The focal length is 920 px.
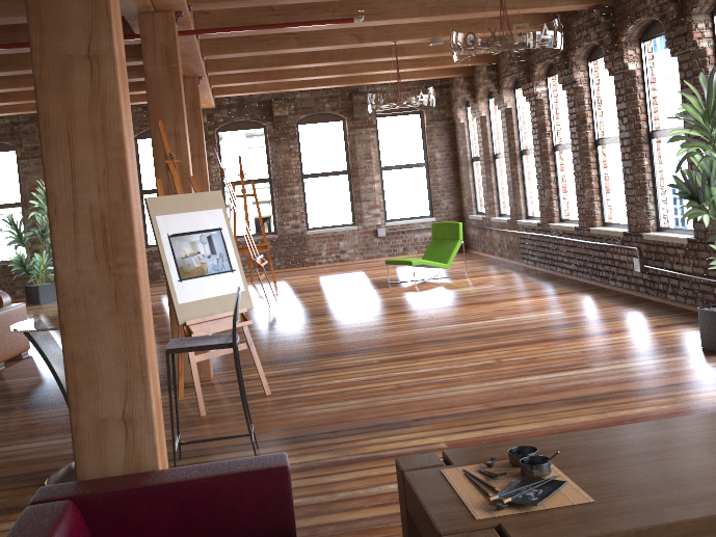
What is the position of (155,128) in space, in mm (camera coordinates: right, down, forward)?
(-1668, -1155, 7533)

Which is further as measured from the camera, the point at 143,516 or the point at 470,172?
the point at 470,172

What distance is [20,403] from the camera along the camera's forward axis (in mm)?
7642

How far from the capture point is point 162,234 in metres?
6.67

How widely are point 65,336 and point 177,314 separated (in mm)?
3313

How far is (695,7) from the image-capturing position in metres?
7.85

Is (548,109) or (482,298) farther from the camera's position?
(548,109)

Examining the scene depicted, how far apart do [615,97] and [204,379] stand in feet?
17.5

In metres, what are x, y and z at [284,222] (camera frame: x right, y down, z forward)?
(-1.36, -0.85, 16.94)

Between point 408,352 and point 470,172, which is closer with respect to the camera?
point 408,352

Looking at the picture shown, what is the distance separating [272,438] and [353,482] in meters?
1.10

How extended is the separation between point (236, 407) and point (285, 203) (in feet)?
34.3

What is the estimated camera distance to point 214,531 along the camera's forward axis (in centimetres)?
317

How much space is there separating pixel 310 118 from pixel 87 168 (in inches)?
550

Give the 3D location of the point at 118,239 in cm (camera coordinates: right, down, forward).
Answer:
(-85, -10, 327)

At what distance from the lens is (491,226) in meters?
15.5

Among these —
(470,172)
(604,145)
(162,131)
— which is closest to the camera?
(162,131)

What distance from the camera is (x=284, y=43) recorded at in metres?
10.5

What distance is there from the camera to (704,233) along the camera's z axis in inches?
327

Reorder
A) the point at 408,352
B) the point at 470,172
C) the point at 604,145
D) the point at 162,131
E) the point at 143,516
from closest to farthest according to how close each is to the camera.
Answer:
1. the point at 143,516
2. the point at 162,131
3. the point at 408,352
4. the point at 604,145
5. the point at 470,172

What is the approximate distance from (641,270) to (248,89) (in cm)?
758

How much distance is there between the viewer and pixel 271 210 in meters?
17.1

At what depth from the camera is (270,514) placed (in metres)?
3.19
